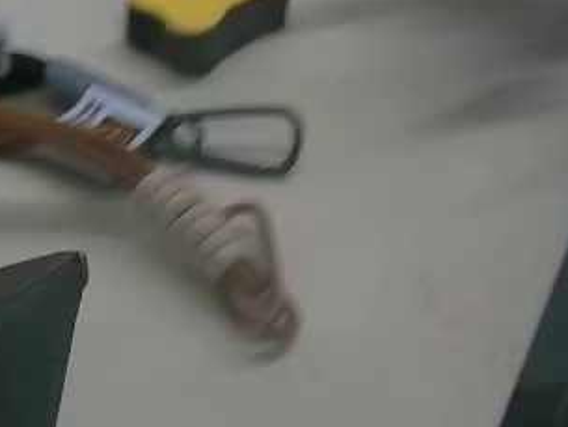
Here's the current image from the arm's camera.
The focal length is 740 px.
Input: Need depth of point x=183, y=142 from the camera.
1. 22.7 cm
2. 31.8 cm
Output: 1
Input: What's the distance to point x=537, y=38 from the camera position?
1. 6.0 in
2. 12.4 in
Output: 2
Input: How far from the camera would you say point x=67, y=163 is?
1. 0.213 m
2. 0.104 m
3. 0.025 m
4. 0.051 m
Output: 1
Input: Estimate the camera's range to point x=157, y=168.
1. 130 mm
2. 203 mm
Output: 2
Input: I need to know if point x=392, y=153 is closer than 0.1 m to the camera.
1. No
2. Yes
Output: 1
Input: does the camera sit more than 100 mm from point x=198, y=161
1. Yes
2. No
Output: 1
